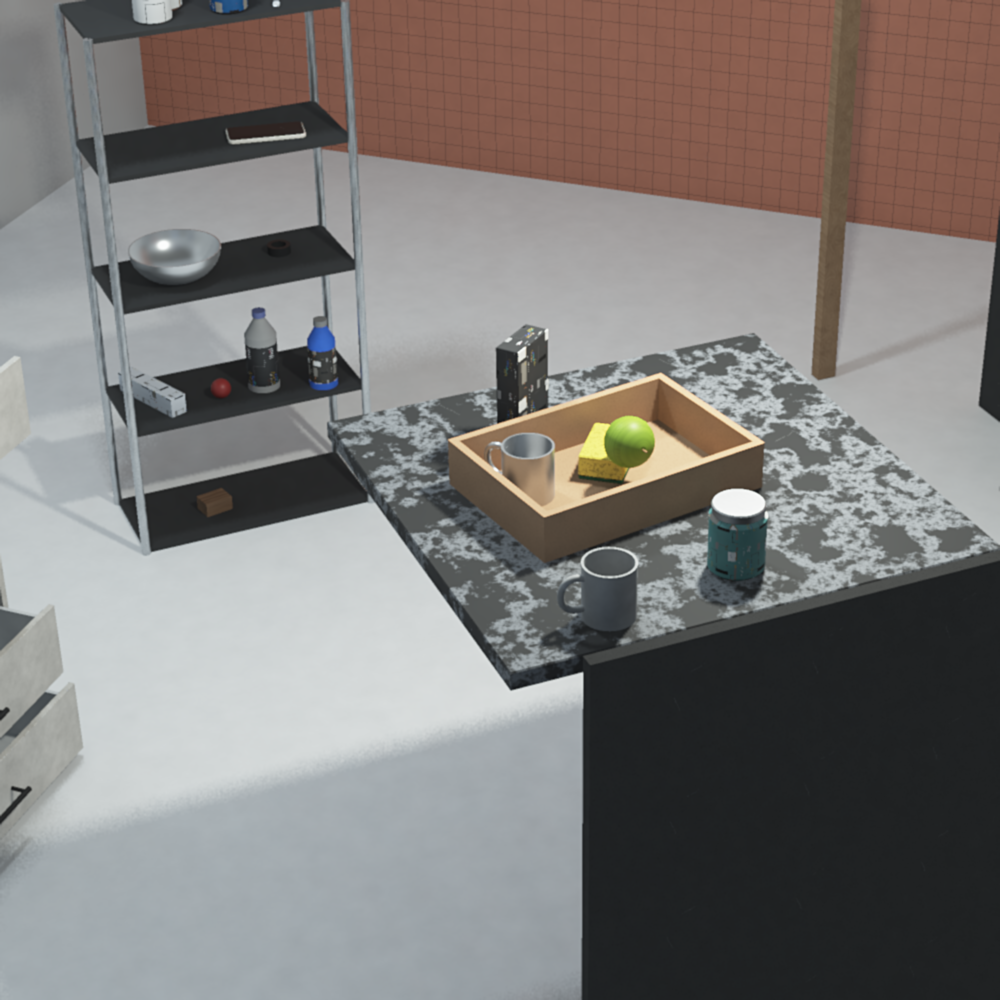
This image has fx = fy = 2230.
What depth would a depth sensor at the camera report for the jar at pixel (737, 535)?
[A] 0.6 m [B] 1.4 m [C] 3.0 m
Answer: [C]
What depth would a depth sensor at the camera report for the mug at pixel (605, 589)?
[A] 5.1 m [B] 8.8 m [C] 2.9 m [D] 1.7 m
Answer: [C]
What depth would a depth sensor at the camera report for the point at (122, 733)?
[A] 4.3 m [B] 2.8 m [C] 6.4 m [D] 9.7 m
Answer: [A]
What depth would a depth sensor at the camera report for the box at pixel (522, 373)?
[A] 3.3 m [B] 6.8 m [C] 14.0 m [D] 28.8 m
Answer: [A]
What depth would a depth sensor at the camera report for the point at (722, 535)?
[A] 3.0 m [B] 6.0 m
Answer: [A]
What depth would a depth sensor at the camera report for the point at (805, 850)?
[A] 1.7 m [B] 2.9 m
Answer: [B]
